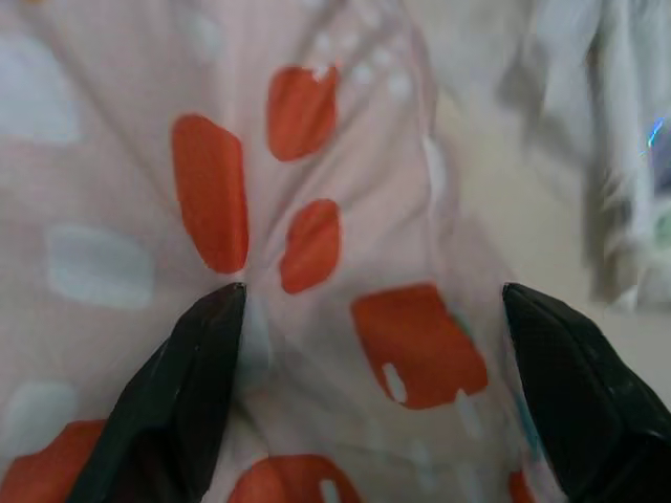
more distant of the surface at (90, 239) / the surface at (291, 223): surface at (291, 223)
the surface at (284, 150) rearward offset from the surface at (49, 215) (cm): 2.9
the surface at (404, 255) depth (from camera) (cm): 11.0
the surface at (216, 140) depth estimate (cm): 10.7
